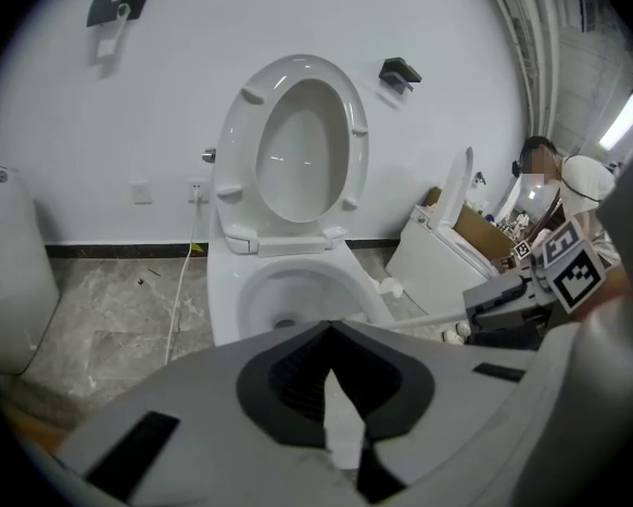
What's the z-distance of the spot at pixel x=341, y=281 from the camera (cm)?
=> 42.0 cm
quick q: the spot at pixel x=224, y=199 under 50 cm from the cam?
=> yep
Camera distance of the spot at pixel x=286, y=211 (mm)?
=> 372 mm
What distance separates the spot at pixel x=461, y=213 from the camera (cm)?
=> 90.1 cm
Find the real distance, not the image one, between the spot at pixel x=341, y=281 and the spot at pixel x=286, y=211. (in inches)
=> 8.9 in
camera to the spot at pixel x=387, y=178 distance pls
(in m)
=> 0.865 m
